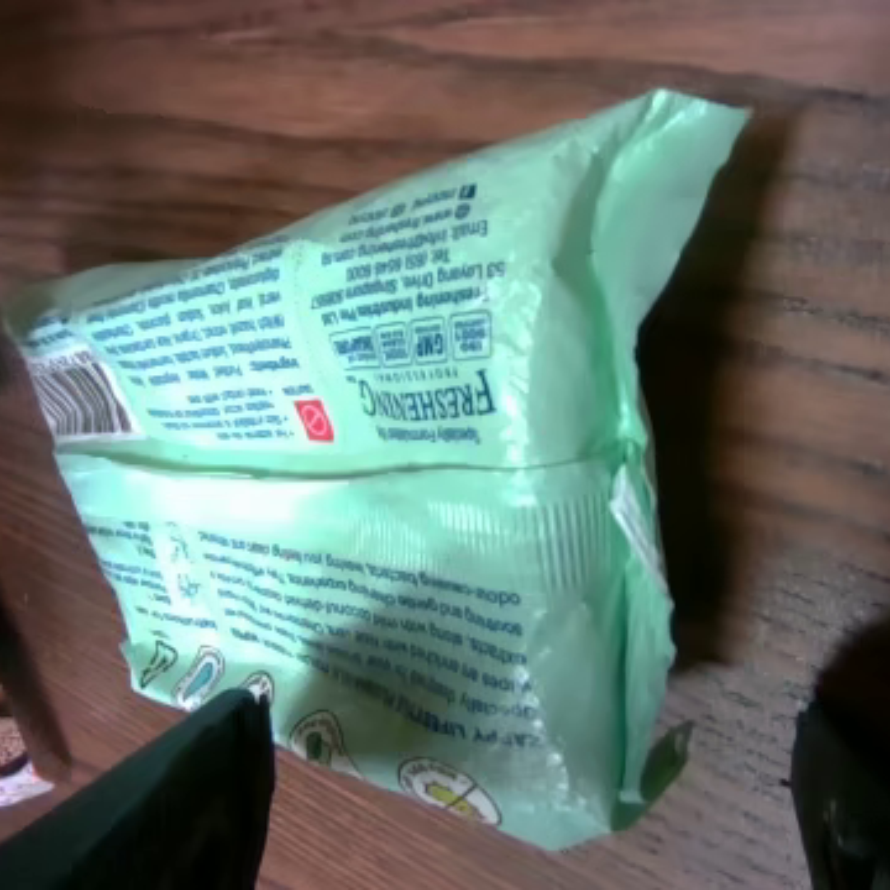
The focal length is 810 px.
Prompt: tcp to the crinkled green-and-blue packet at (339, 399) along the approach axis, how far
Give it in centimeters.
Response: Around 1.2 cm

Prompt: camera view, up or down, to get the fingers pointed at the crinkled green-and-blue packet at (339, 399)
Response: Up

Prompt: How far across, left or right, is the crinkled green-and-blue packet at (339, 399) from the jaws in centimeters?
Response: Left by 2.2 cm

